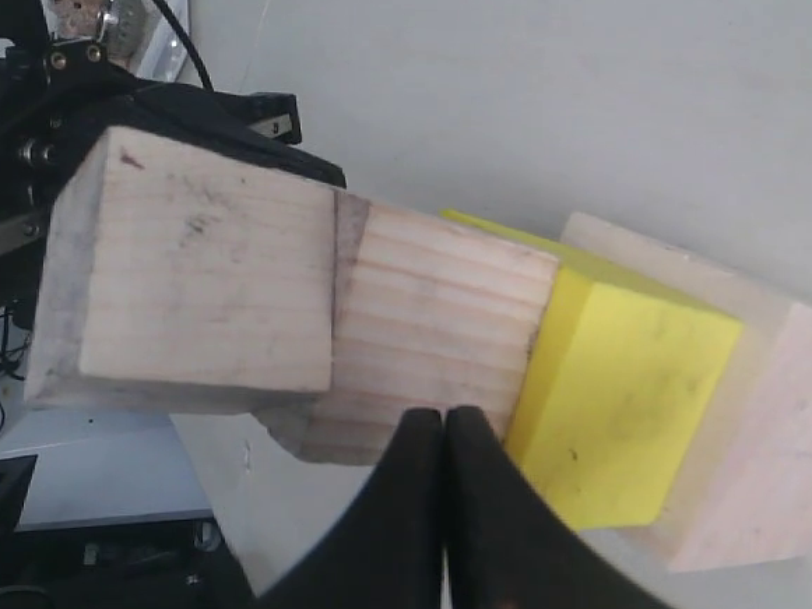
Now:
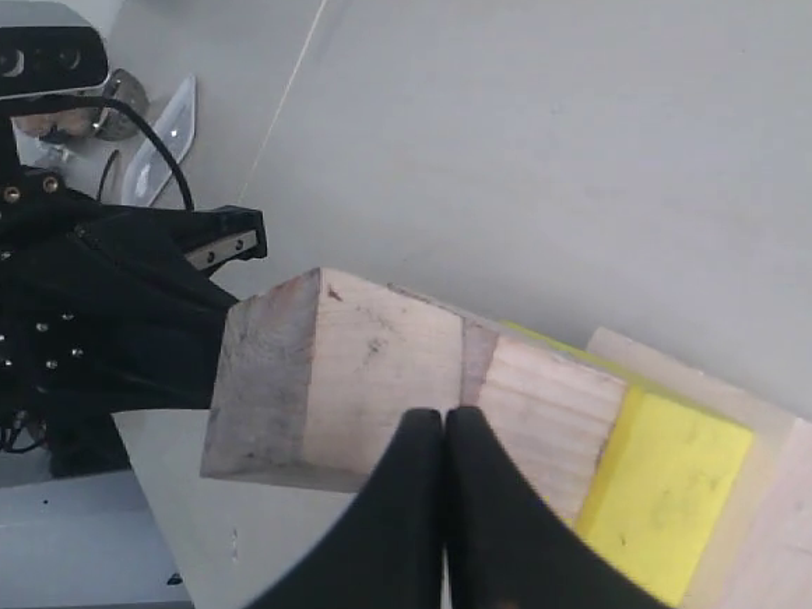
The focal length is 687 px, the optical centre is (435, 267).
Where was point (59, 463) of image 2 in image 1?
hidden
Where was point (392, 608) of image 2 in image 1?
on the gripper
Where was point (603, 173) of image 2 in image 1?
[598, 42]
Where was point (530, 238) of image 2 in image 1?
[521, 124]
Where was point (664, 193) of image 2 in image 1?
[666, 57]
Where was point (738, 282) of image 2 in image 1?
[748, 155]
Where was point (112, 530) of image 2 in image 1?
[156, 444]
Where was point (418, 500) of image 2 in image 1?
on the gripper
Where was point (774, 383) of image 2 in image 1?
[786, 268]
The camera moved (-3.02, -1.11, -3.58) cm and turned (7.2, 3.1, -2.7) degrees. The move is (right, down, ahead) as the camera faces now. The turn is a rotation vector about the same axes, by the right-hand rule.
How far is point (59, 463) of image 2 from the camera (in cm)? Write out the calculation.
Match in image 1: hidden, so can't triangulate
Depth by eye ≈ 132.3 cm
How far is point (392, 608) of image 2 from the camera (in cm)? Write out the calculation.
Match in image 1: it moves with the camera, so can't triangulate
Depth by eye ≈ 6.2 cm
